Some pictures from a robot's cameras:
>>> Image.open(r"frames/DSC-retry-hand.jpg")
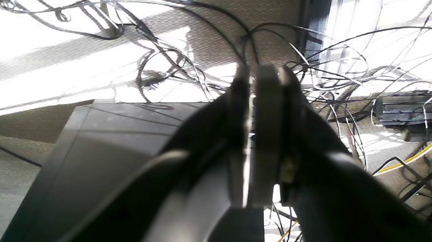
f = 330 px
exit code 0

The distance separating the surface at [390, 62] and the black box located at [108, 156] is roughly 664 mm.
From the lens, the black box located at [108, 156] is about 744 mm away.
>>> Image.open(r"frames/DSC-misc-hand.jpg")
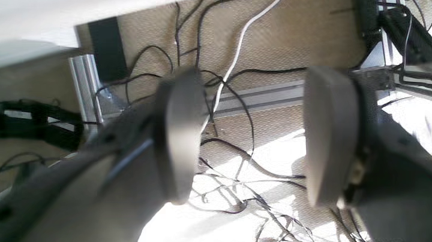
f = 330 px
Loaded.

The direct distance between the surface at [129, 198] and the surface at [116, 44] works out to 958 mm.
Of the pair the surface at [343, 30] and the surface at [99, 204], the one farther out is the surface at [343, 30].
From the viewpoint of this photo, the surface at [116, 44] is 974 mm away.
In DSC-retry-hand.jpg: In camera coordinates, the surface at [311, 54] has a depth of 660 mm.
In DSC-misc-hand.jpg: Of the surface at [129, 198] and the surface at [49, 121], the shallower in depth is the surface at [129, 198].
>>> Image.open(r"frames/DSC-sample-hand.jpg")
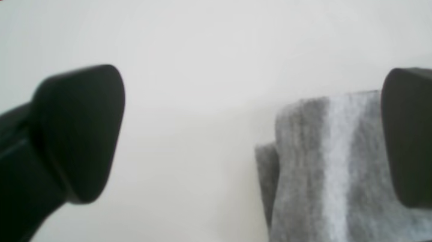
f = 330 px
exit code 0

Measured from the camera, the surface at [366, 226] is 154 mm away.
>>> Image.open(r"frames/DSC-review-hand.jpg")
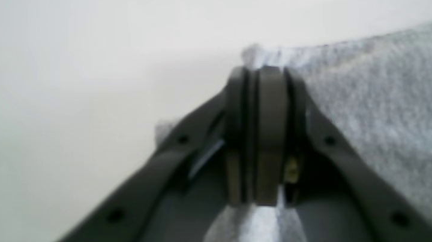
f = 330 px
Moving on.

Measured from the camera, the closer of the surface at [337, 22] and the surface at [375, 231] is the surface at [375, 231].
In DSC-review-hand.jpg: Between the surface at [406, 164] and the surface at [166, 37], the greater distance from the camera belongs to the surface at [166, 37].
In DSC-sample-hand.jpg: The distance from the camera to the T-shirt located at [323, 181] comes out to 153 mm.
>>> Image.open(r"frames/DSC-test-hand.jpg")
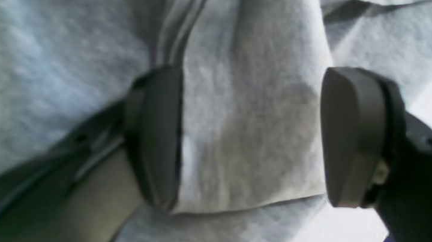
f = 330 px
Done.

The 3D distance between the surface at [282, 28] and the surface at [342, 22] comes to 53 mm.
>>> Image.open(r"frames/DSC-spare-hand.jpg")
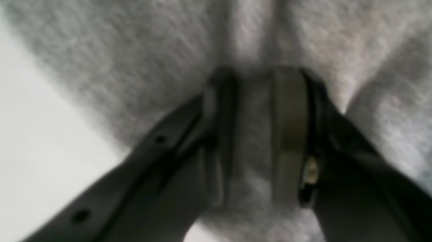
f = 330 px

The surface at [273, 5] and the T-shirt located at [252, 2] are 7 mm apart.
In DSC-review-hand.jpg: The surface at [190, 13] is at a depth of 138 mm.
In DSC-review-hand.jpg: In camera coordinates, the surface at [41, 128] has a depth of 153 mm.
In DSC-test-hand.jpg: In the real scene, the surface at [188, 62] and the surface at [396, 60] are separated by 110 mm, point to point.
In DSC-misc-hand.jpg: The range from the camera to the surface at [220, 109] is 906 mm.
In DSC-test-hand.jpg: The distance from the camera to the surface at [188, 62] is 119 mm.
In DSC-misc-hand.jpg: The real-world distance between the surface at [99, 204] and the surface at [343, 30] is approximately 870 mm.
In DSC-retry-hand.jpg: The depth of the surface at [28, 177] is 1196 mm.
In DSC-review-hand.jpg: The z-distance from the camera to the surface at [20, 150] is 155 mm.
